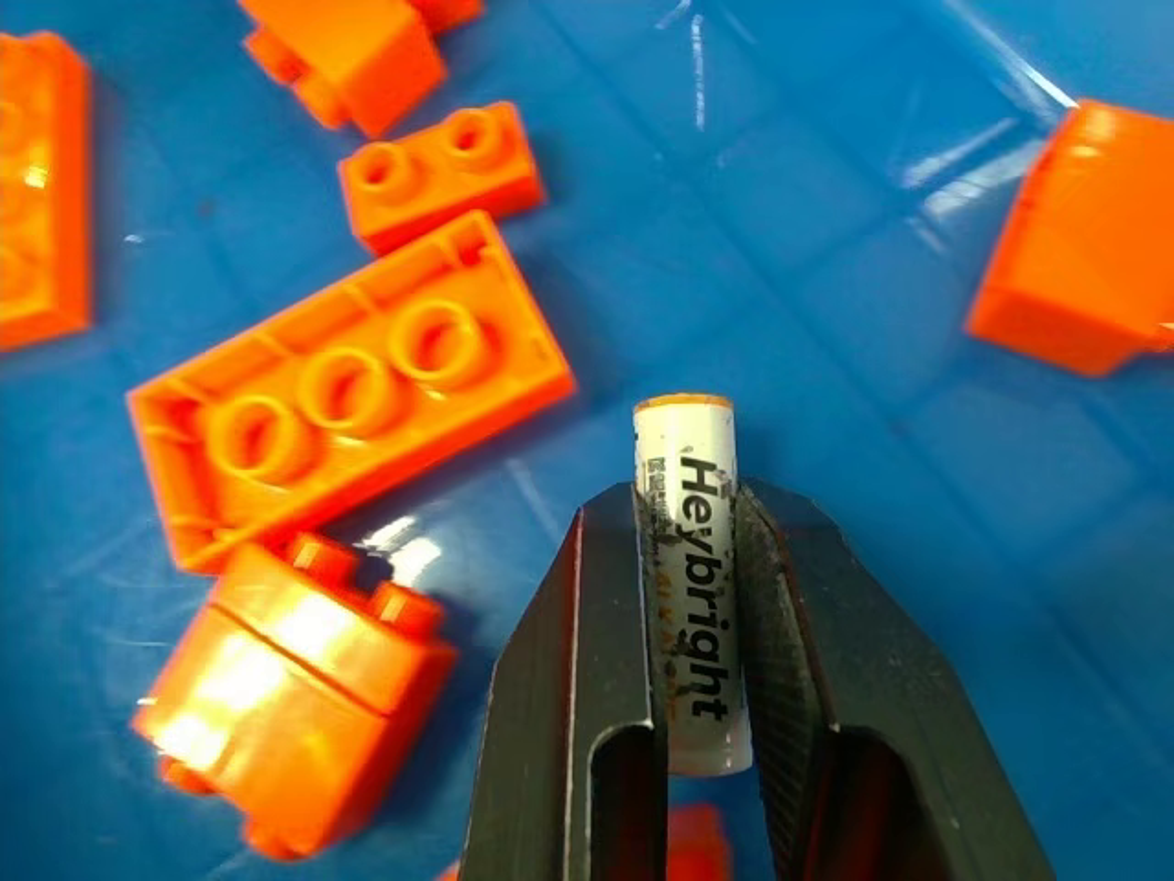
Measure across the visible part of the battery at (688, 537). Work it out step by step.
True span: about 4.9 cm
Edge pixels: (681, 395), (702, 774)
Span in pixels = sqrt((702 - 681)^2 + (774 - 395)^2) = 380 px
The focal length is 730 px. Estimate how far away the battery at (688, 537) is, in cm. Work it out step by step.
Depth = focal length * true span / span in pixels = 730 * 4.9 / 380 = 9.4 cm
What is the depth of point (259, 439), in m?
0.115
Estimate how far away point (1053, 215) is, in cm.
10.2
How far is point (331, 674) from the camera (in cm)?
9.7
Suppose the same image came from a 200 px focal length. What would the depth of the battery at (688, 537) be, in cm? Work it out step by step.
Depth = focal length * true span / span in pixels = 200 * 4.9 / 380 = 2.6 cm
